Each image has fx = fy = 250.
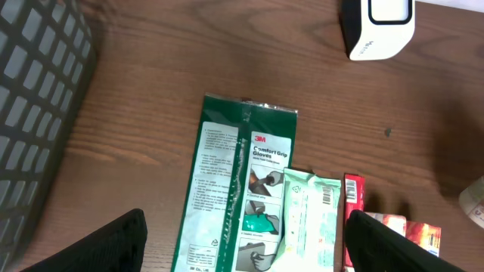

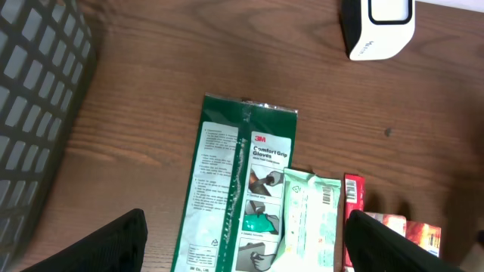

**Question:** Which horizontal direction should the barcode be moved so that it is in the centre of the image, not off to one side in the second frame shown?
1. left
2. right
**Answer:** 1

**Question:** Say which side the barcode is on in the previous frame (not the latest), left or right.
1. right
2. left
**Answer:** 1

